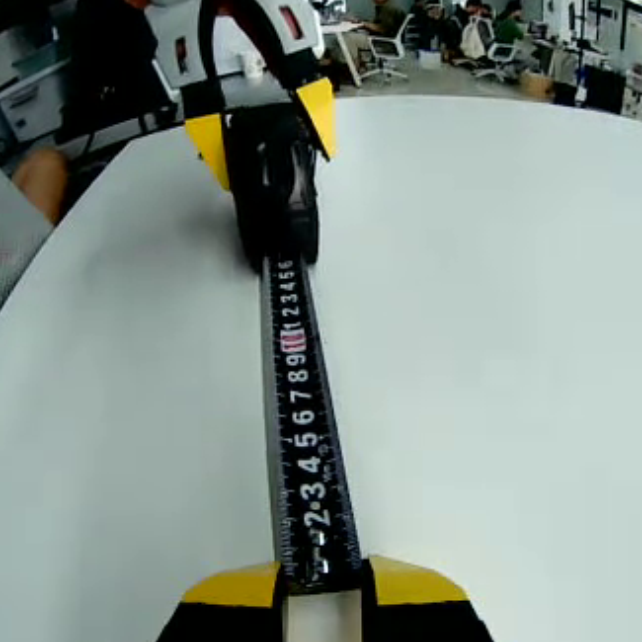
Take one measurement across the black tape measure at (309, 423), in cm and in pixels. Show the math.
Real size: about 2.3 cm
Opposite edges: (269, 431), (333, 419)
Size in the image = sqrt((333 - 269)^2 + (431 - 419)^2) = 65 px
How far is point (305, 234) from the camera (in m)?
0.212
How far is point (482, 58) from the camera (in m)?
3.810
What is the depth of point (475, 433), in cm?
15.2
